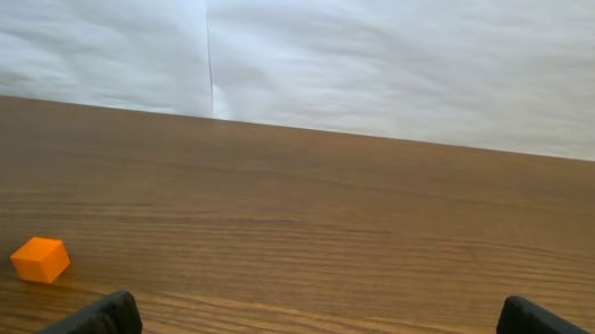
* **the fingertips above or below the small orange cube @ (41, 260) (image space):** below
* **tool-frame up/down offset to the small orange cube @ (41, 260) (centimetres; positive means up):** -11
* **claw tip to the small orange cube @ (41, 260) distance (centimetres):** 30
